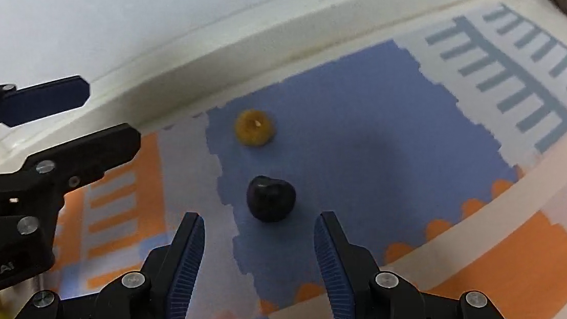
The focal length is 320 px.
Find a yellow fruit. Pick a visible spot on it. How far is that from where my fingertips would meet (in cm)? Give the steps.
Where the fingertips would meet: pixel (261, 222), depth ≈ 12.9 cm
Yellow fruit: pixel (253, 126), depth ≈ 22.8 cm
Ahead = object depth - fingertip depth = 22.8 - 12.9 = 9.9 cm
Right of the fingertips ≈ -0.5 cm
Down from the fingertips ≈ -4.3 cm
Total distance = √(ahead² + right² + down²) = √(9.9² + (-0.5)² + (-4.3)²) = 10.8 cm
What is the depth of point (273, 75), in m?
0.290
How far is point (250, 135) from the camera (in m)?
0.227
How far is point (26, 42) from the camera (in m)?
0.221
